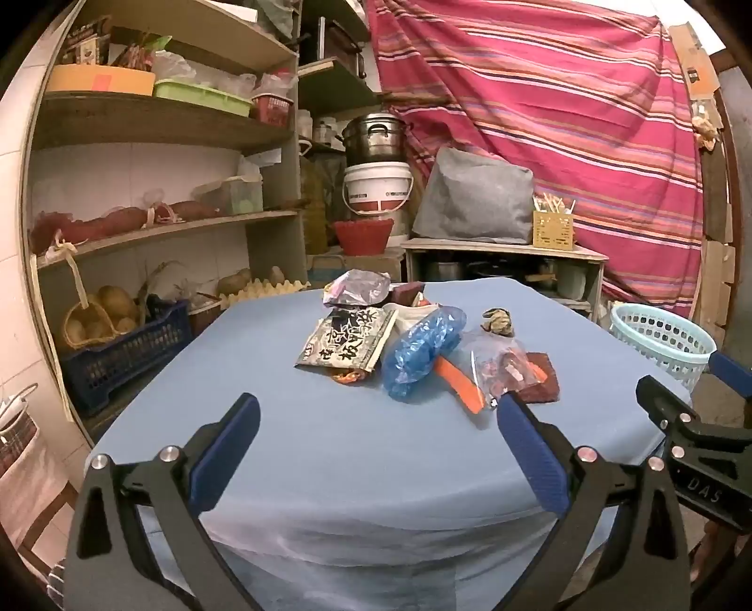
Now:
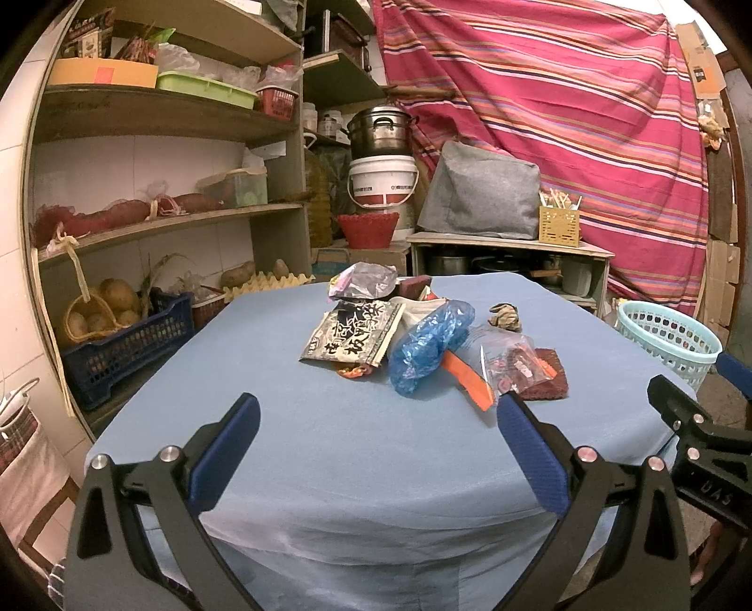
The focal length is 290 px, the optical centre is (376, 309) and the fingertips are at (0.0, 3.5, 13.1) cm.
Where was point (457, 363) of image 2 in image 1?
[448, 367]
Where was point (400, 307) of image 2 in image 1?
[393, 313]
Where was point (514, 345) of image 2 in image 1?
[506, 349]
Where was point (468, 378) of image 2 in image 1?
[459, 382]
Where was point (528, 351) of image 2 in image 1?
[519, 355]
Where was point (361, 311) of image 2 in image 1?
[355, 318]
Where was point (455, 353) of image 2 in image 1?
[447, 358]
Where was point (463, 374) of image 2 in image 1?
[455, 378]
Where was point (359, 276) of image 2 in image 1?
[353, 283]
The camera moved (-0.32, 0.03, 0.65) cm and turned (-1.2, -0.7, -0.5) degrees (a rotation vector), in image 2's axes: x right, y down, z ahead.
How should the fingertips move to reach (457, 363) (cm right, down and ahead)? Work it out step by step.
Same point in image 1: (448, 367)
Lens distortion: small
Without the rotation = (448, 367) rotated by (1.2, 0.7, 0.5) degrees = (451, 362)
Disparity in x = 451 − 457 = -6 px, too small to triangulate
Depth ≈ 26.5 cm
Right of the camera ≈ 7.7 cm
Down from the camera ≈ 5.1 cm
Offset = (right, down, depth) − fingertips = (7.7, 5.1, 26.5) − (0.0, 3.5, 13.1) = (7.7, 1.6, 13.4) cm
Between the fingers? no
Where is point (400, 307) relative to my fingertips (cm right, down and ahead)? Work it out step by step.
Same point in image 1: (393, 313)
Lens distortion: small
Without the rotation = (393, 313) rotated by (1.2, 0.7, 0.5) degrees = (397, 307)
Disparity in x = 397 − 400 = -3 px, too small to triangulate
Depth ≈ 36.0 cm
Right of the camera = (x − centre x) × depth / focal length = (400 − 376) × 36.0 / 290 = 3.0 cm
Down from the camera = (y − centre y) × depth / focal length = (307 − 309) × 36.0 / 290 = -0.2 cm
Offset = (right, down, depth) − fingertips = (3.0, -0.2, 36.0) − (0.0, 3.5, 13.1) = (3.0, -3.7, 22.9) cm
Between the fingers? no
